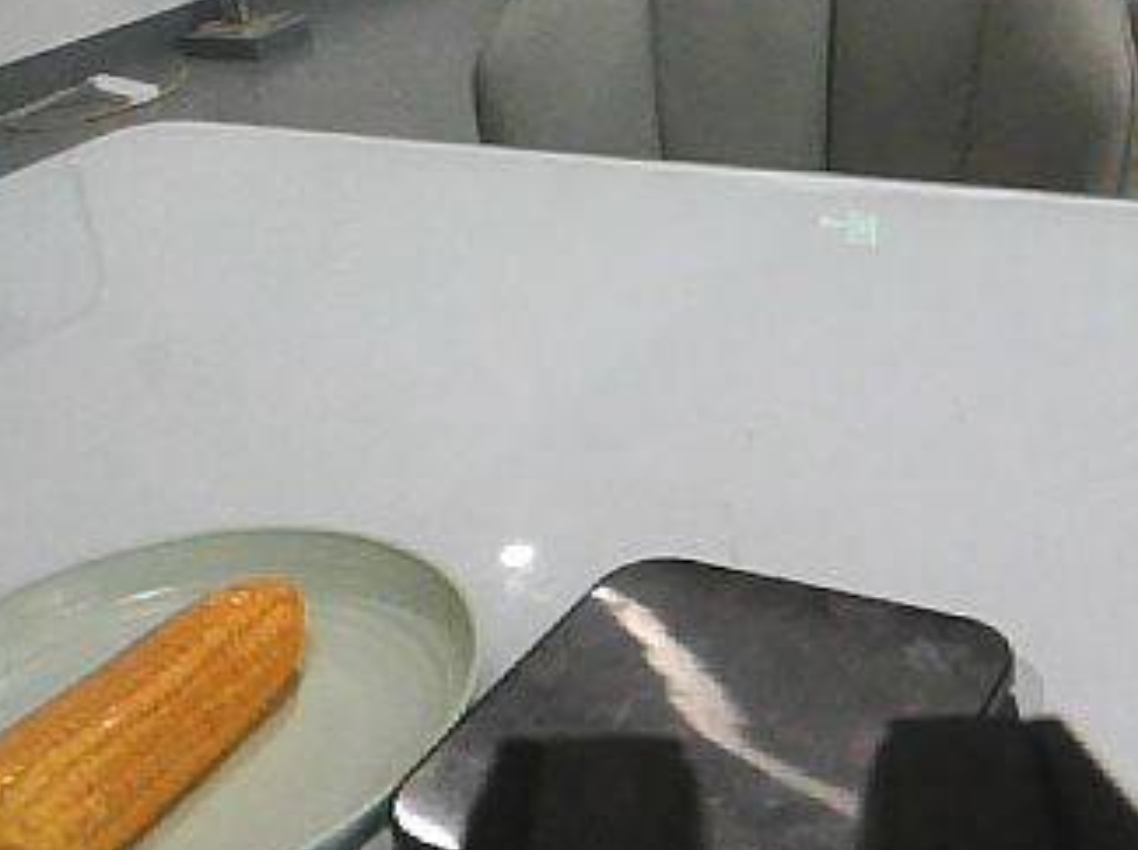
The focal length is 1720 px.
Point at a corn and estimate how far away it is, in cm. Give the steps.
Pixel: (96, 764)
Opposite edges: (79, 681), (181, 796)
Apparent size = sqrt((181 - 79)^2 + (796 - 681)^2) = 154 px
True size ≈ 4.4 cm
Depth = focal length * true size / apparent size = 1720 * 4.4 / 154 = 49.1 cm
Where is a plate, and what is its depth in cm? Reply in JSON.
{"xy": [274, 816], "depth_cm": 50.2}
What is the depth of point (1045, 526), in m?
0.633
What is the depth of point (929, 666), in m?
0.494
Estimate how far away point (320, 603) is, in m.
0.599
